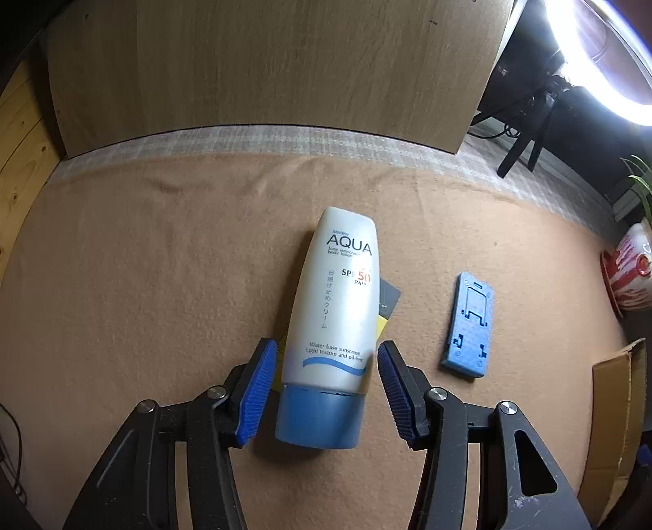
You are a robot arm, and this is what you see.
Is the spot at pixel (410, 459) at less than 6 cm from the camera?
no

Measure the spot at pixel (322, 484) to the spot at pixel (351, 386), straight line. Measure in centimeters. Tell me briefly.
Just about 7.1 cm.

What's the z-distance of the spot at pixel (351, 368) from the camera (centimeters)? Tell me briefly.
I'd estimate 11.4 cm.

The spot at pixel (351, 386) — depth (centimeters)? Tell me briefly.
I'd say 11.0 cm.

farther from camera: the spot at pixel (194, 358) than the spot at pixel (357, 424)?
yes

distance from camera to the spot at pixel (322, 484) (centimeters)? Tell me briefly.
The depth is 11.0 cm.

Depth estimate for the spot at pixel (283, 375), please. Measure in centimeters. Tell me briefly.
Somewhere near 11.4 cm.

